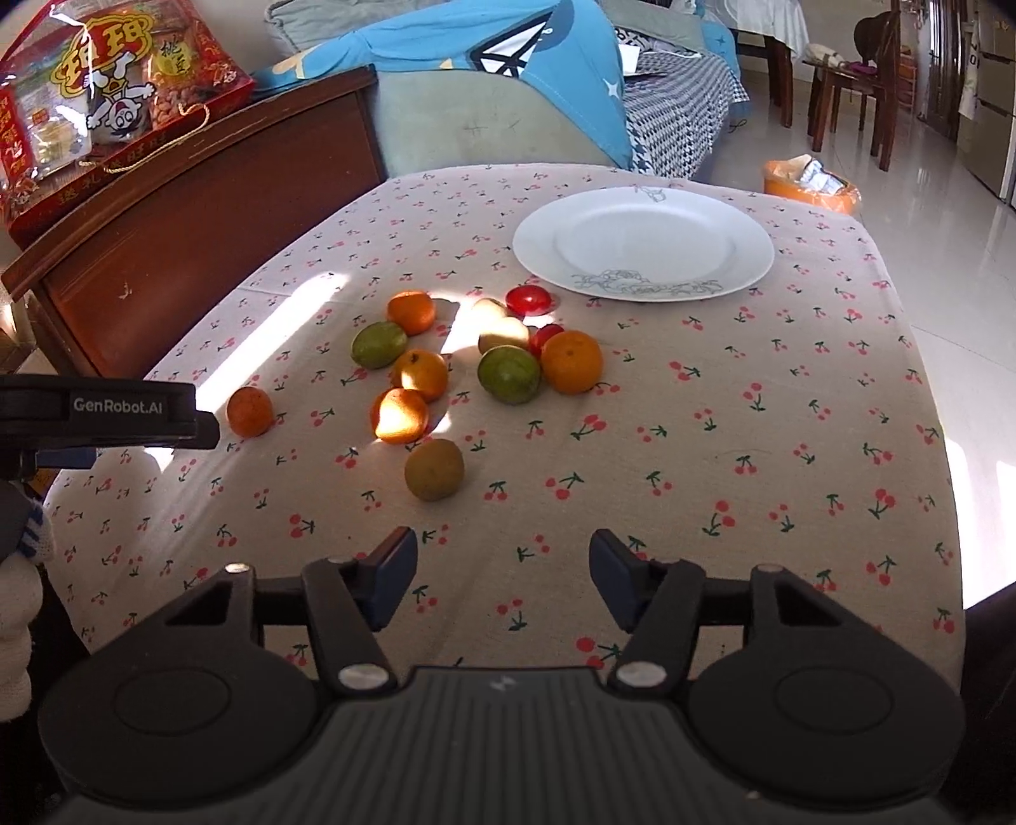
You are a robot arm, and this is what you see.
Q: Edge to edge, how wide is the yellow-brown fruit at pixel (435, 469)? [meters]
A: 0.028m
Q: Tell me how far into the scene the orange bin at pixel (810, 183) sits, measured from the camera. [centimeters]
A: 62.3cm
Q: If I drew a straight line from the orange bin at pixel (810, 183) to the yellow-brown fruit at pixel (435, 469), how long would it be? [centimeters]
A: 83.7cm
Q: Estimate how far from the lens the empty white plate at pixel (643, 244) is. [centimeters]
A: 34.4cm
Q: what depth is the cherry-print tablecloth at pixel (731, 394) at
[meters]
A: 0.233m
